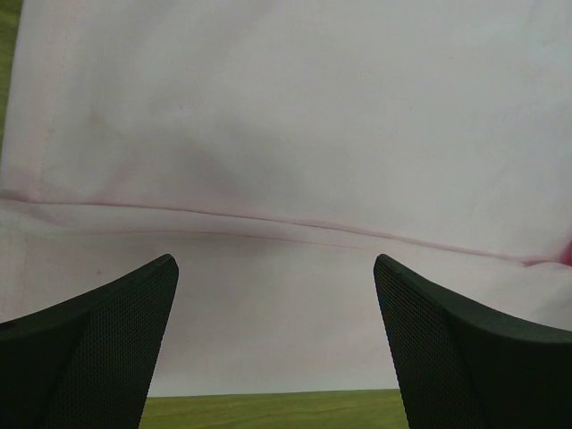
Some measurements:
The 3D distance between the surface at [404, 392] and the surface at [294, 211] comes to 4.3 inches.
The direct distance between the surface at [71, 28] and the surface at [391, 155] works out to 6.8 inches.
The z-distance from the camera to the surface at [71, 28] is 5.8 inches.
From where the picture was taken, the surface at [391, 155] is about 8.3 inches away.
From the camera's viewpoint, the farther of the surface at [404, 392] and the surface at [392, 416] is the surface at [392, 416].
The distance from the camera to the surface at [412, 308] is 4.1 inches.
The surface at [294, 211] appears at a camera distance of 7.7 inches.
